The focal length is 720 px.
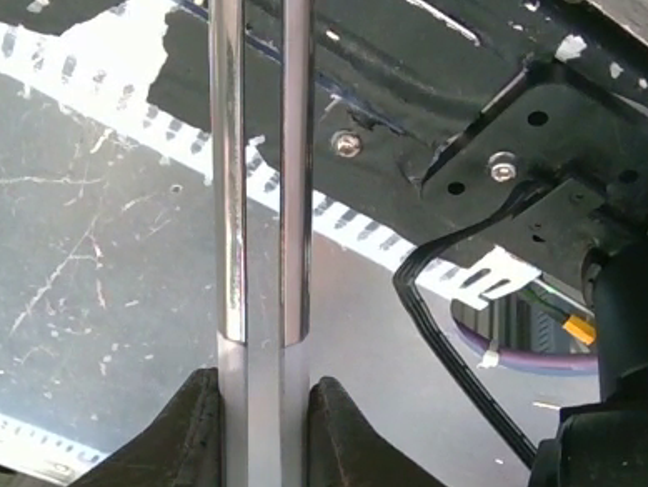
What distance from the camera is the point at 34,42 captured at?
250mm

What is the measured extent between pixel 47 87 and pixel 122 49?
0.04 metres

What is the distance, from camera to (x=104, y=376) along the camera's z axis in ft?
1.44

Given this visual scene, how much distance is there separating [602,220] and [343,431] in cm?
19.4

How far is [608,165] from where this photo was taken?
251 millimetres

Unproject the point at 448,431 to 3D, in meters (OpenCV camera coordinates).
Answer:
(0.074, 0.112, 0.429)

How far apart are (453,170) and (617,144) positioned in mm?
53

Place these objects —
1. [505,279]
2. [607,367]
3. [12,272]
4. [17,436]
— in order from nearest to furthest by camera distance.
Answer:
1. [607,367]
2. [505,279]
3. [12,272]
4. [17,436]

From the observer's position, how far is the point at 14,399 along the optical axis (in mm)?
486

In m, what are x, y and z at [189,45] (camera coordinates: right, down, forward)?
(-0.045, -0.065, 0.243)

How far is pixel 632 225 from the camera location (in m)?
0.27

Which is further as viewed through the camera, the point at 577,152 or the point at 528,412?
the point at 528,412

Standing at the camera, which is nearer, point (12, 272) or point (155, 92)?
point (155, 92)

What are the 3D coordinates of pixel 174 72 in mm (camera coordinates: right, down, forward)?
(-52, -59, 252)

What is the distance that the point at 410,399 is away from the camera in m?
0.41

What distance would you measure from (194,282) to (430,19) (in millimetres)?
177

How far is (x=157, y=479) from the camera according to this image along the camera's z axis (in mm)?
85

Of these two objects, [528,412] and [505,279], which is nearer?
[505,279]

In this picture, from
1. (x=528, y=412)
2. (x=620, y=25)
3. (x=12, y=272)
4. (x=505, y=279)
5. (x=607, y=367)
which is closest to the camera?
(x=620, y=25)

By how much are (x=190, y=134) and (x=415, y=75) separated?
87 mm

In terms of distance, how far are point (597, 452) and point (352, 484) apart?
13.6 centimetres

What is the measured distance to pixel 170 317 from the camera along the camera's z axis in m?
0.38

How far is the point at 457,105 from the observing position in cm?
24.8
